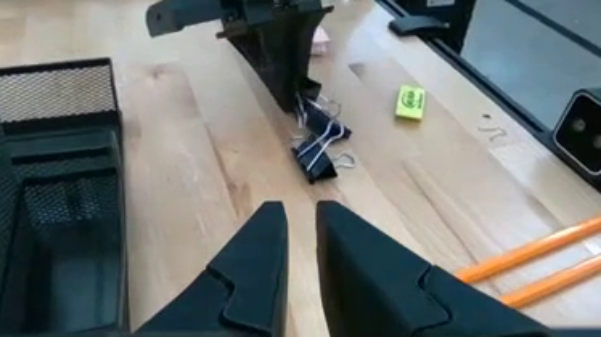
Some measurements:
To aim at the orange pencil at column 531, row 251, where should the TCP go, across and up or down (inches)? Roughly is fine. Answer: 6 in right and 4 in down.
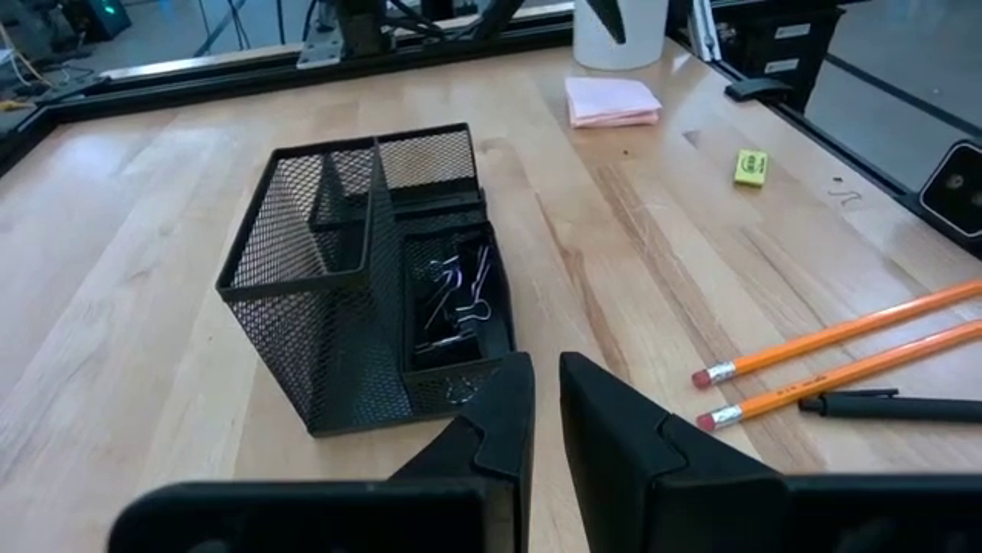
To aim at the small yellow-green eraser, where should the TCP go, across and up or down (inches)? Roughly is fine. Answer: 7 in right and 1 in up.
